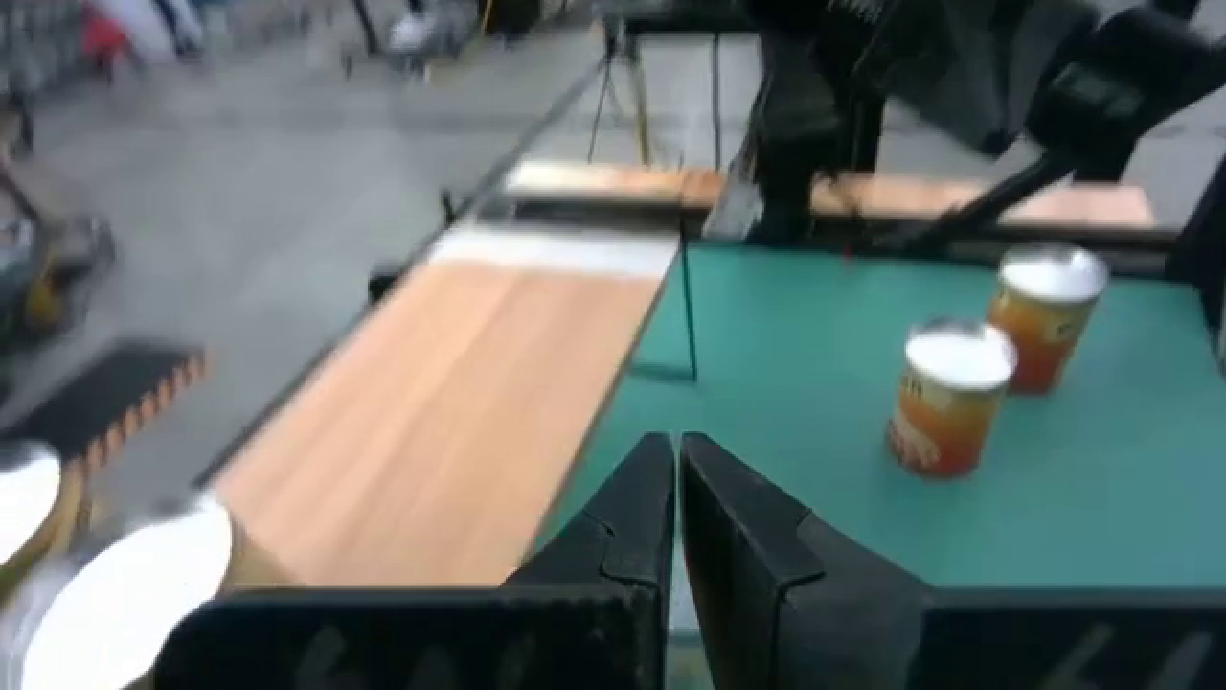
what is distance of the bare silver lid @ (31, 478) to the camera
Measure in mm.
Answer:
Around 228 millimeters
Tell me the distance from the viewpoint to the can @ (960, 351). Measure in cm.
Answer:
Around 40.6 centimeters
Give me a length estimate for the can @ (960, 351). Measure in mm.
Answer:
Around 112 millimeters
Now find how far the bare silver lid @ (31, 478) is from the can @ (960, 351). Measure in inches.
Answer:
Around 18.9 inches
